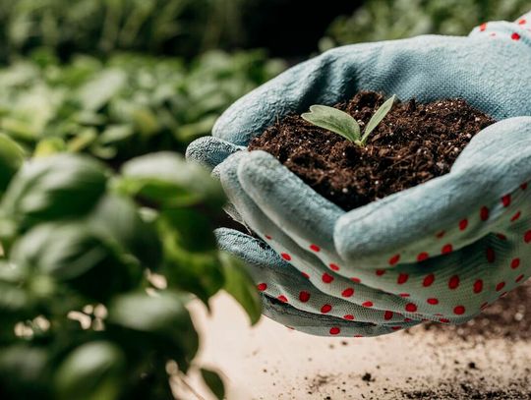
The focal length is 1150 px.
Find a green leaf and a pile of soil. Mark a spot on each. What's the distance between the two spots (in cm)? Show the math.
Green leaf: at (76, 258), depth: about 42.5 cm
Pile of soil: at (384, 150), depth: about 55.2 cm
Offset across the image: about 13.5 cm
Depth offset = 55.2 - 42.5 = 12.7 cm
Straight-line distance = sqrt(offset across the image^2 + depth offset^2) = sqrt(13.5^2 + 12.7^2) = 18.5 cm
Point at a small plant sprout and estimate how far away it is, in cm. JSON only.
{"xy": [346, 121], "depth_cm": 56.1}
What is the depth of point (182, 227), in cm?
45.6
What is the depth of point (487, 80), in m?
0.601
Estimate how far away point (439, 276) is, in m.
0.522
